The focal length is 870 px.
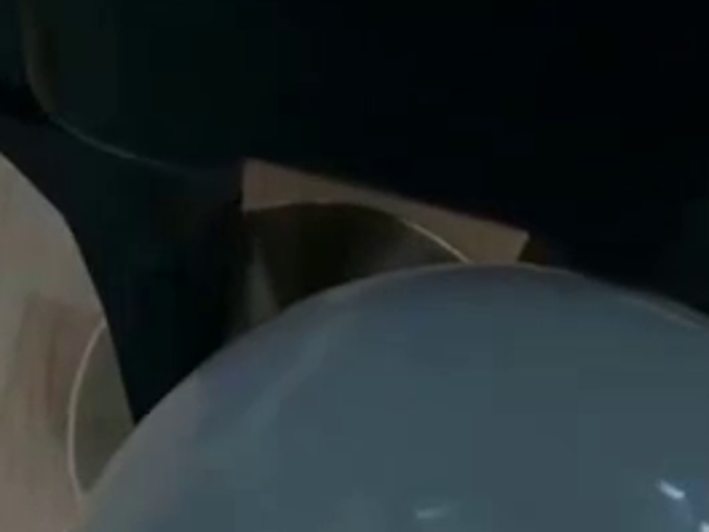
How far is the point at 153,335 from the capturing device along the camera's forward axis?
114 mm

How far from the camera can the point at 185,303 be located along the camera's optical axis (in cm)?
11.2

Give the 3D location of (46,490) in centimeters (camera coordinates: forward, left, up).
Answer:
(18.0, 6.6, -4.8)

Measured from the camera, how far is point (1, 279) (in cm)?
17.9

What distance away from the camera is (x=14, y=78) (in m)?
0.10

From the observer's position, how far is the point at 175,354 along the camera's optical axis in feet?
0.38

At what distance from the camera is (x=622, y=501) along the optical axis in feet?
0.18

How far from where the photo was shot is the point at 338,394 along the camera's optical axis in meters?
0.06

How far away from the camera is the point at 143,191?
0.324ft

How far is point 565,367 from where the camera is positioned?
59 millimetres

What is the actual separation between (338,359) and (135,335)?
60 millimetres

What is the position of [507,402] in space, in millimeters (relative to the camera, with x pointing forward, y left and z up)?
(57, -10, -9)

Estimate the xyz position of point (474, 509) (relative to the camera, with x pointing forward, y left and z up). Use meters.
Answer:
(0.053, -0.007, -0.015)
